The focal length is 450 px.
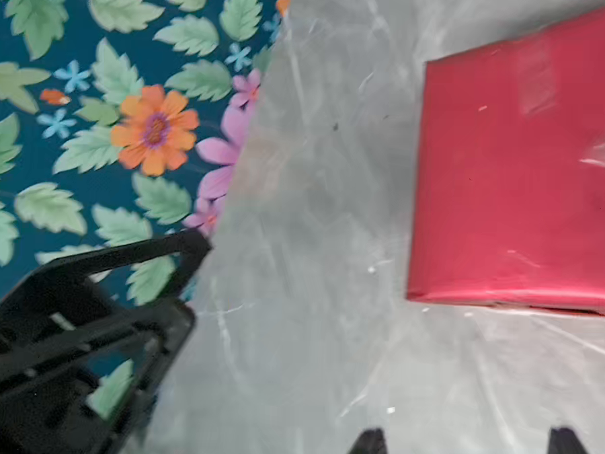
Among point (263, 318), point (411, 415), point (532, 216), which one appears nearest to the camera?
point (532, 216)

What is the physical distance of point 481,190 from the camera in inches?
8.39

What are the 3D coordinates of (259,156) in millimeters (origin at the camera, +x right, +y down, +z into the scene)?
(-45, -81, 590)

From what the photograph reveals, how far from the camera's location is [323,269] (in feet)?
1.460

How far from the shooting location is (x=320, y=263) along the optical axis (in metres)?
0.450

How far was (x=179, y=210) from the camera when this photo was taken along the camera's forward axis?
709 mm

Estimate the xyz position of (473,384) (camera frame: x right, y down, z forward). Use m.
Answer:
(0.111, 0.099, 0.286)

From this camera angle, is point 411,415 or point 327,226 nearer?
point 411,415

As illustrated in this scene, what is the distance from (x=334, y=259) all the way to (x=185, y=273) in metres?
0.159

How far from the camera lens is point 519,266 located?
187mm

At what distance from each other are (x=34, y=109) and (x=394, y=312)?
1.537 ft

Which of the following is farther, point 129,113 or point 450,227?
point 129,113

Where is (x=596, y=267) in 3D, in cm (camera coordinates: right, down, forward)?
(11.6, 1.7, 15.8)

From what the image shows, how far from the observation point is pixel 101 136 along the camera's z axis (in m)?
0.644

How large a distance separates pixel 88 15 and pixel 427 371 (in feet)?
1.753

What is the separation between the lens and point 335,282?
16.77 inches

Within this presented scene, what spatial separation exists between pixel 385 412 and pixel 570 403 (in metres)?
0.149

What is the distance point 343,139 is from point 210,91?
29.1 cm

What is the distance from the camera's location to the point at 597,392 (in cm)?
21.8

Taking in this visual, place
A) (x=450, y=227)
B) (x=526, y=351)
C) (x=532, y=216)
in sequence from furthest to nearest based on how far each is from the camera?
(x=526, y=351), (x=450, y=227), (x=532, y=216)

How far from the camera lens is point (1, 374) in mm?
195

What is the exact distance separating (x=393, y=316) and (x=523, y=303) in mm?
175

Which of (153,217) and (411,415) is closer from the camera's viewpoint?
(411,415)
